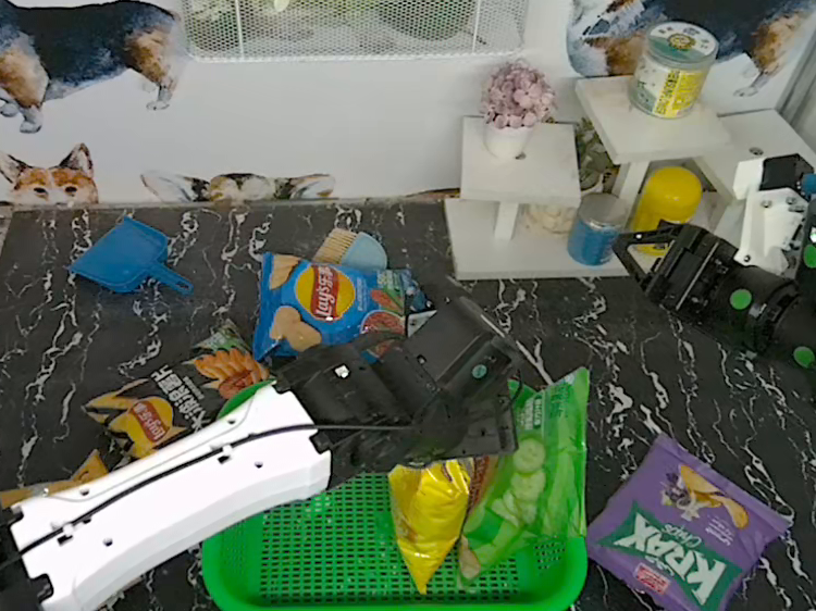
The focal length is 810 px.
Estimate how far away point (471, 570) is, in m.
0.854
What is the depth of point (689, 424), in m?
1.000
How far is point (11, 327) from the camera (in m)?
1.102
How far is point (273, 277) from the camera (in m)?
1.063
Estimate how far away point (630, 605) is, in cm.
85.9
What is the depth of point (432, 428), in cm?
58.2
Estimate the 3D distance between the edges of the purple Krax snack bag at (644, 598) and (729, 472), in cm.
18.6
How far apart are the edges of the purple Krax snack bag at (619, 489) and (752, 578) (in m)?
0.154
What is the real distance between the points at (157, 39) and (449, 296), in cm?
52.2
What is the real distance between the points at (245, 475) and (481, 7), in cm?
61.7
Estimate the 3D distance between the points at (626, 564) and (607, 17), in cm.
67.3
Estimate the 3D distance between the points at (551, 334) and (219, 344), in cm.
43.9
